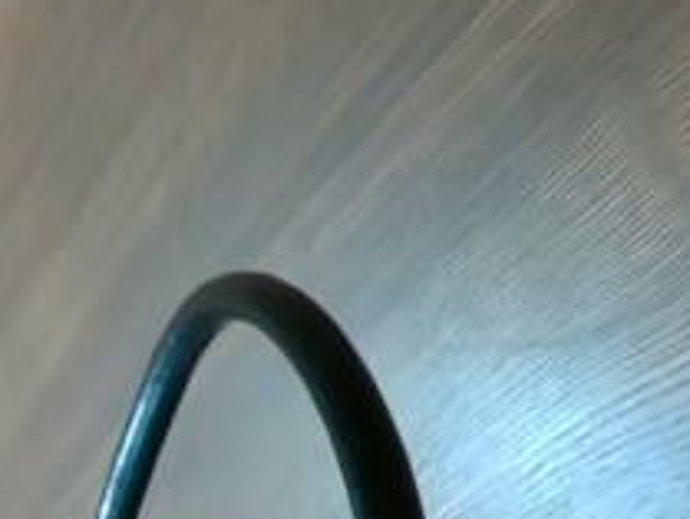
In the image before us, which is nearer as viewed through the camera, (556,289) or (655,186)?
(655,186)

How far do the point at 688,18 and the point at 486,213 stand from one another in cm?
8.4

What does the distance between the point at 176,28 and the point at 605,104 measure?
20.8 cm

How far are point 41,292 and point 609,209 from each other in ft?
1.120

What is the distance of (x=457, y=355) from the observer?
32.7 cm

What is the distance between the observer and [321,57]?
361mm

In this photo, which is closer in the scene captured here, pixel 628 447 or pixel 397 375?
pixel 628 447

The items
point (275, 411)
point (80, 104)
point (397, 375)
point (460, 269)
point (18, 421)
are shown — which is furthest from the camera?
point (18, 421)

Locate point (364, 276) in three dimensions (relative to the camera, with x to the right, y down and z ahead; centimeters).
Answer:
(0.7, 0.5, 35.5)

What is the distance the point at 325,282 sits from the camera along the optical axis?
1.217 ft

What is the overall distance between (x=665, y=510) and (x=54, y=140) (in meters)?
0.346

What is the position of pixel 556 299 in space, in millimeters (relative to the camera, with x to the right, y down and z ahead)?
(59, 11, 296)

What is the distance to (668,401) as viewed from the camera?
27.2 cm

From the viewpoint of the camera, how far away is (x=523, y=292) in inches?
12.00

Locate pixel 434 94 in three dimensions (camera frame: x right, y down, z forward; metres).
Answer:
(0.028, -0.050, 0.324)

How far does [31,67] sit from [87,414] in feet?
0.555

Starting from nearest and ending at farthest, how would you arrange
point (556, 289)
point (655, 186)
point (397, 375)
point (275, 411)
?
point (655, 186) → point (556, 289) → point (397, 375) → point (275, 411)

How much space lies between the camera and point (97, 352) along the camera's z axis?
0.500m

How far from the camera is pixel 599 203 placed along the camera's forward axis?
0.282 meters

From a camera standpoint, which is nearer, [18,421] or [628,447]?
[628,447]

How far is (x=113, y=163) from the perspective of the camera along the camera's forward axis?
475 millimetres

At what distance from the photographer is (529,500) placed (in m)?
0.310

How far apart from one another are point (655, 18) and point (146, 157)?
9.81 inches
